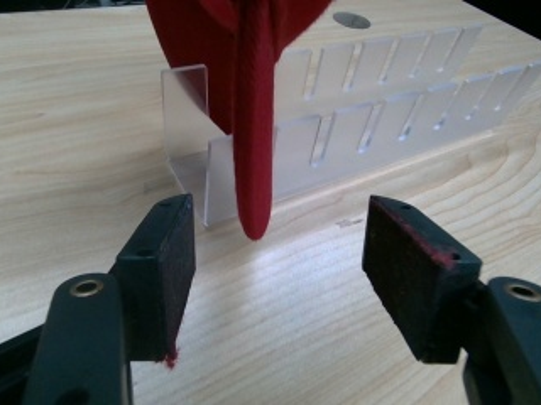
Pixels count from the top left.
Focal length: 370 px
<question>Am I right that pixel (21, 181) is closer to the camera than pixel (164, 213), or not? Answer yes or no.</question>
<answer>no</answer>
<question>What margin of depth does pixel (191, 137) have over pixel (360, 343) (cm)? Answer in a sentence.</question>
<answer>The depth of pixel (191, 137) exceeds that of pixel (360, 343) by 5.6 cm.</answer>
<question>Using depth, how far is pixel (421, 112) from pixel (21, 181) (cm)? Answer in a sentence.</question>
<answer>A straight line from pixel (421, 112) to pixel (21, 181) would be 26.3 cm long.</answer>
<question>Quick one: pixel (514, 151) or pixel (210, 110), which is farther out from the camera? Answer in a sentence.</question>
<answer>Of pixel (210, 110) and pixel (514, 151), the camera is farther from pixel (514, 151).</answer>
